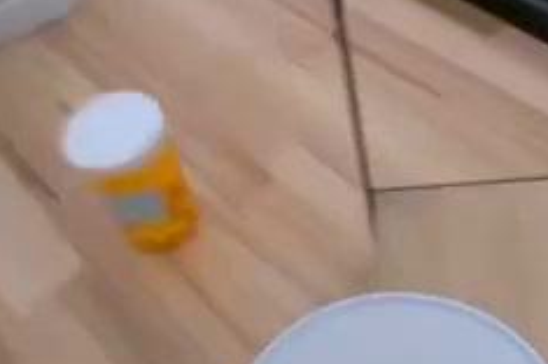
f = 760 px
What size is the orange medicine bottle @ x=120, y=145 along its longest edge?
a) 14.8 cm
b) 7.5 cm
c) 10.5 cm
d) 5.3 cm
b
